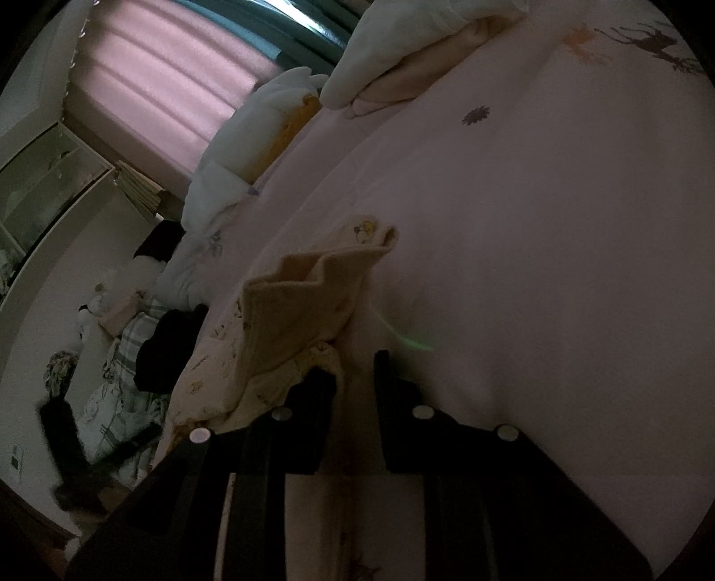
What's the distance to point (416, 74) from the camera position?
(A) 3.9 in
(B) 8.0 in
B
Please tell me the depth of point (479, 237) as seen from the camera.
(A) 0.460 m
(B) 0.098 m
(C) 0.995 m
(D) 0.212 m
B
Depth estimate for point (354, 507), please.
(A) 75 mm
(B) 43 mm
A
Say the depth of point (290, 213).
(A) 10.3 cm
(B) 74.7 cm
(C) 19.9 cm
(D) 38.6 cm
D
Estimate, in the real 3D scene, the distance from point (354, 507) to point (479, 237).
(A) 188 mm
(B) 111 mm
B
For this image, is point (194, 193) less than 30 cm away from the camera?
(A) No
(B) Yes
A
